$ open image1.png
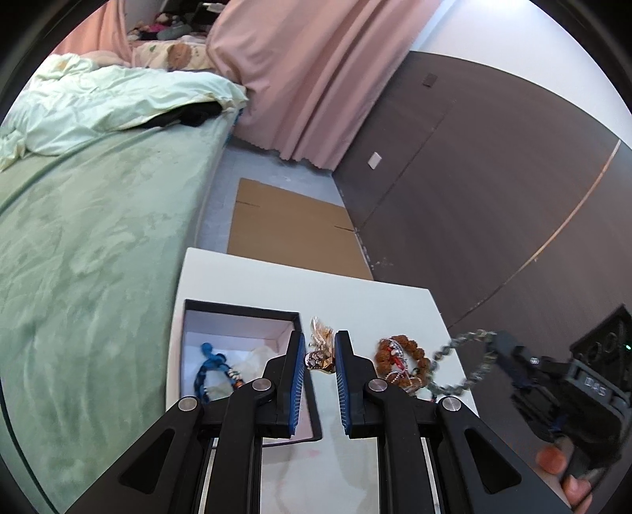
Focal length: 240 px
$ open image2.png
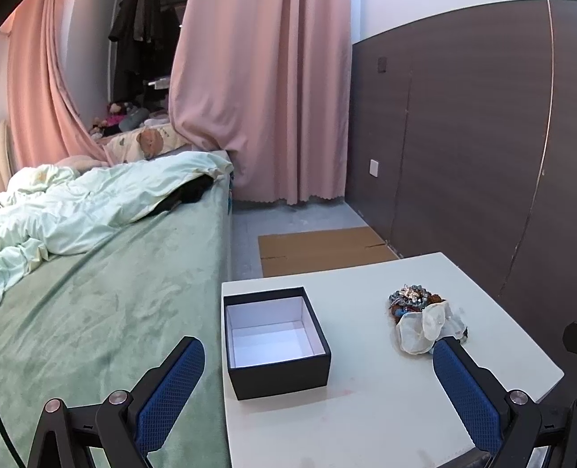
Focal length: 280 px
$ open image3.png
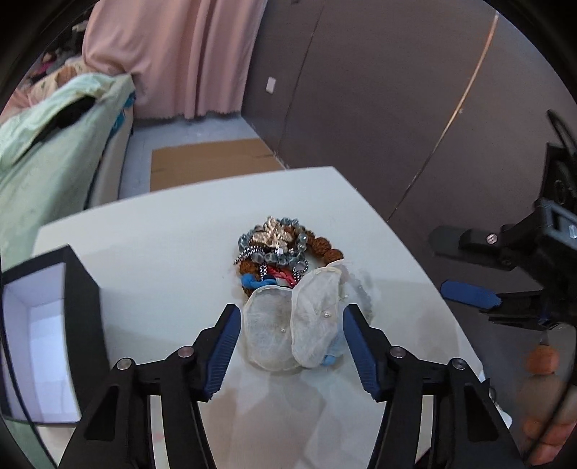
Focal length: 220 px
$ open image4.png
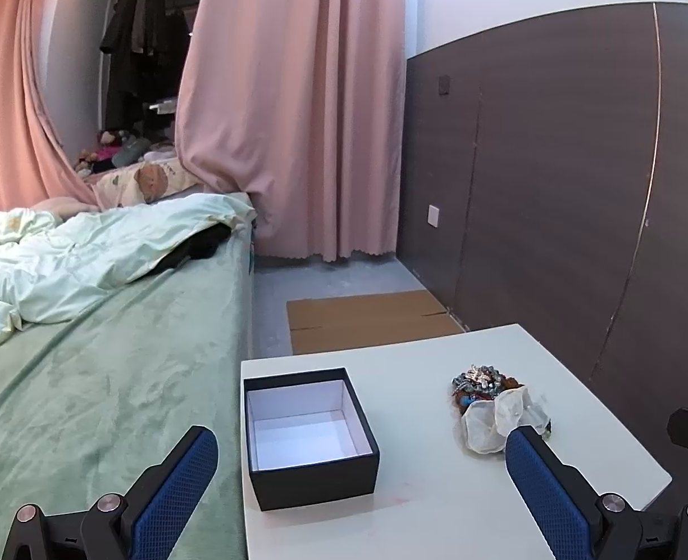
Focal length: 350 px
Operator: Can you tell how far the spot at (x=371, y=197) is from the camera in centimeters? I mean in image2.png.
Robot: Around 156.9 centimetres.
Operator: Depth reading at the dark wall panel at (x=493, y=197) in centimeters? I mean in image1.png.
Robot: About 64.1 centimetres.
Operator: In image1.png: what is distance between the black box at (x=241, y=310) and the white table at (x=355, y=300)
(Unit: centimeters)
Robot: They're about 19.6 centimetres apart.
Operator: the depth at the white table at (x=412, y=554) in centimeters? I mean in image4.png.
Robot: 20.4 centimetres from the camera.
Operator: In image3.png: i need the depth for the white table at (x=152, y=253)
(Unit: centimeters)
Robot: Somewhere near 17.4 centimetres.
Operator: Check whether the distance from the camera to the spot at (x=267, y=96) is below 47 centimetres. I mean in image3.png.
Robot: nope
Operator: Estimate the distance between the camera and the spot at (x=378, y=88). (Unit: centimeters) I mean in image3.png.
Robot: 52.4 centimetres from the camera.
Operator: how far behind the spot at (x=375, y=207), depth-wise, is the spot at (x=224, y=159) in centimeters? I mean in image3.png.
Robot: It's 36.4 centimetres deeper.
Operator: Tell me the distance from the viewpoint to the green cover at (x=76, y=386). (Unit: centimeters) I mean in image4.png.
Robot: Close to 36.5 centimetres.
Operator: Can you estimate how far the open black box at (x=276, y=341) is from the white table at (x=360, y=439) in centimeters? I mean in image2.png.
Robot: Straight line: 16.5 centimetres.
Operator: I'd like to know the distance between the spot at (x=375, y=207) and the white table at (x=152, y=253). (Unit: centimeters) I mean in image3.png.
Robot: roughly 67.8 centimetres
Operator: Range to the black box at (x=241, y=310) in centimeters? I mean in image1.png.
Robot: 20.1 centimetres from the camera.
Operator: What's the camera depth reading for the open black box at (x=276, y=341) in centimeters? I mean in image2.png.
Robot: Somewhere near 33.6 centimetres.
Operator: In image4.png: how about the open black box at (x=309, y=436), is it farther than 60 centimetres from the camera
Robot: nope
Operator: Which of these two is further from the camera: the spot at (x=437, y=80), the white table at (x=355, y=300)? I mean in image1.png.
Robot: The spot at (x=437, y=80) is farther.
